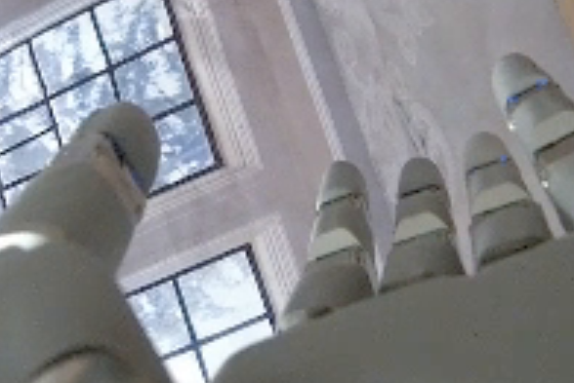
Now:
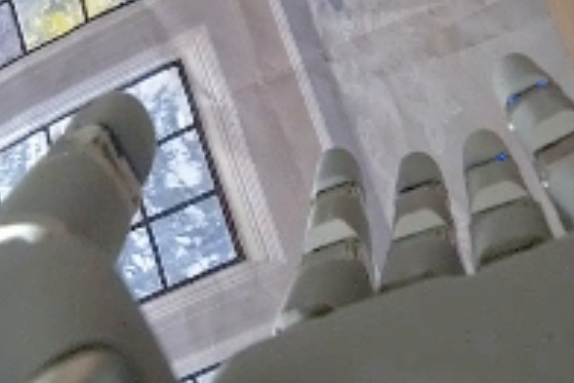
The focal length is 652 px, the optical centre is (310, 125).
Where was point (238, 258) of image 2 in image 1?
[217, 165]
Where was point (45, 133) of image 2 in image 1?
[28, 46]
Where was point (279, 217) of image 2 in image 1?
[256, 125]
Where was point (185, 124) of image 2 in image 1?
[165, 36]
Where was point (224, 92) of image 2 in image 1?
[203, 4]
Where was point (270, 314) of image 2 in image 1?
[248, 217]
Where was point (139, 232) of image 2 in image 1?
hidden
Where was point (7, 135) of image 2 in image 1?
out of view
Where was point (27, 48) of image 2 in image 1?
out of view
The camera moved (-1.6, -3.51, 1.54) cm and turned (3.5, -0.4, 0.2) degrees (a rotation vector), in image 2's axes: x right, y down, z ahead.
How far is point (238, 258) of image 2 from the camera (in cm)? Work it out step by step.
Same point in image 1: (217, 165)
Lens distortion: small, but non-square pixels can throw off triangulation
Depth by eye ≈ 52.5 cm
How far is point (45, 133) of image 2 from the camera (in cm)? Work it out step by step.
Same point in image 1: (28, 46)
Lens distortion: small, but non-square pixels can throw off triangulation
Depth by eye ≈ 57.7 cm
